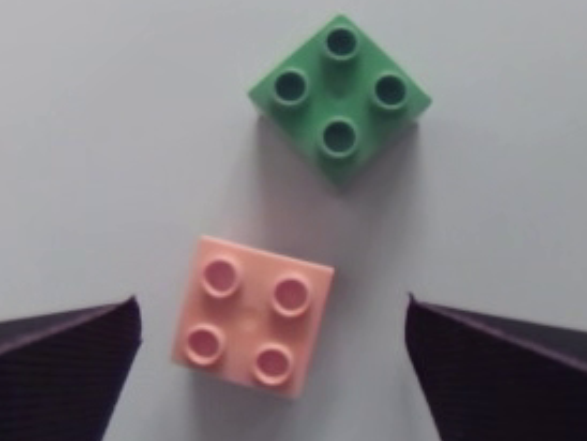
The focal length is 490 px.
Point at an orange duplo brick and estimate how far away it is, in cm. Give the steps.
Position in the image: (256, 317)
Edge pixels: (184, 299), (317, 334)
Apparent size = sqrt((317 - 184)^2 + (334 - 299)^2) = 138 px
Physical size ≈ 3.0 cm
Depth = focal length * physical size / apparent size = 490 * 3.0 / 138 = 10.7 cm
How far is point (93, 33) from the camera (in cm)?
14.1
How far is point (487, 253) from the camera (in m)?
0.119
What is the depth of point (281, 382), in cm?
10.0
